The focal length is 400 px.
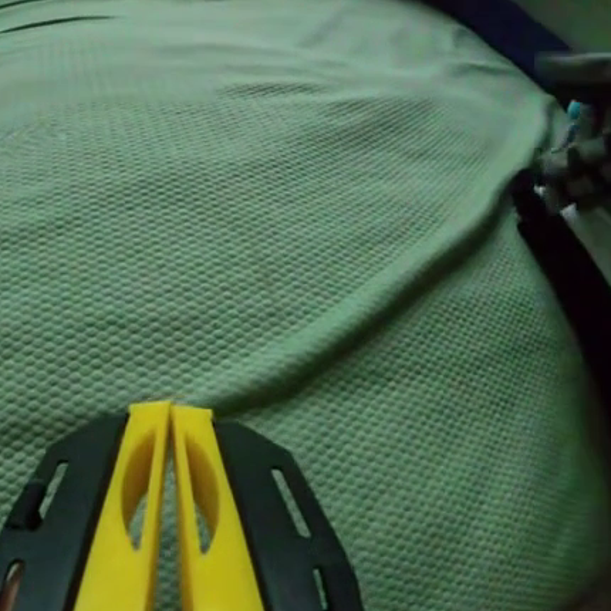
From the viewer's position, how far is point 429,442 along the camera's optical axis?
0.762 ft

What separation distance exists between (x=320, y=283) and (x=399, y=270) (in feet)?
0.21

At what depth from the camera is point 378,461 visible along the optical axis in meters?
0.21

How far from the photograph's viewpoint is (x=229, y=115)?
13.59 inches

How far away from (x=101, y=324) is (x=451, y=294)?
23.9 cm

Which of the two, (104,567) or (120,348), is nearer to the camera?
(104,567)

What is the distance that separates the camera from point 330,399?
22.3 centimetres

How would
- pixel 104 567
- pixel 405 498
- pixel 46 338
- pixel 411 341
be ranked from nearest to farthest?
1. pixel 104 567
2. pixel 46 338
3. pixel 405 498
4. pixel 411 341

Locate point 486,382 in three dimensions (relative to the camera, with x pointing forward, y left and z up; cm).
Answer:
(27.3, -12.9, -4.5)

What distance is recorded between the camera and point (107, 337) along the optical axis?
0.626 feet

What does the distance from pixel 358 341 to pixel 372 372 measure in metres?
0.02

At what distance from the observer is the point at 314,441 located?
0.675ft

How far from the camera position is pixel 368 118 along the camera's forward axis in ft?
1.36

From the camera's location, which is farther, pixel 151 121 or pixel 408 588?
pixel 151 121

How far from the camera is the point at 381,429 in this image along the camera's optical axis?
0.23 meters

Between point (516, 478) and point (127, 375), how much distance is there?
0.25m

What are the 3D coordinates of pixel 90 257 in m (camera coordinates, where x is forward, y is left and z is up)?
(0.214, 0.122, 0.034)

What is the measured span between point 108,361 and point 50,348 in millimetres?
33

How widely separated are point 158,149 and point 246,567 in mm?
297

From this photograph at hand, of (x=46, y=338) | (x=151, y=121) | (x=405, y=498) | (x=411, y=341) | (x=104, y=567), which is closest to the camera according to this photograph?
(x=104, y=567)

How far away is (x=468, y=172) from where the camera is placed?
1.394 feet

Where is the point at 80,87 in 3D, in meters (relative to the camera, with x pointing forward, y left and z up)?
(0.327, 0.190, 0.226)

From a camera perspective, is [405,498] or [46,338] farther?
[405,498]
